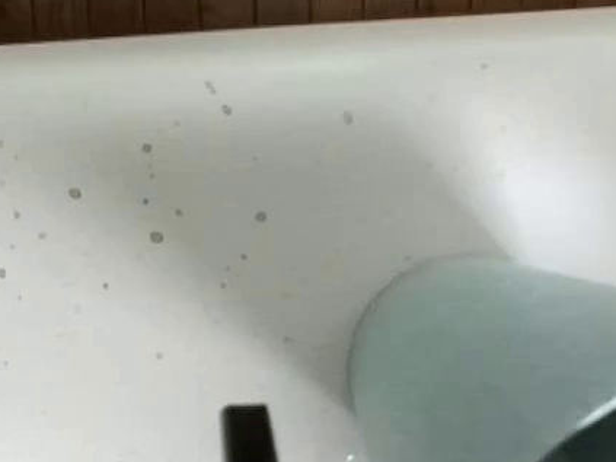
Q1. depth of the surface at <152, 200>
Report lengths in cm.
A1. 24.9 cm.

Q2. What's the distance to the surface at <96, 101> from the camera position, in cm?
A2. 24.3 cm.

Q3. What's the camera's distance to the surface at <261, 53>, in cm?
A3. 25.1 cm.

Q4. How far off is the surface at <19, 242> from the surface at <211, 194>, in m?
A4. 0.046 m.

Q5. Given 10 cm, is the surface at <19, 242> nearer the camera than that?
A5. No.

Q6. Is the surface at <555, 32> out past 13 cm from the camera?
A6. Yes.

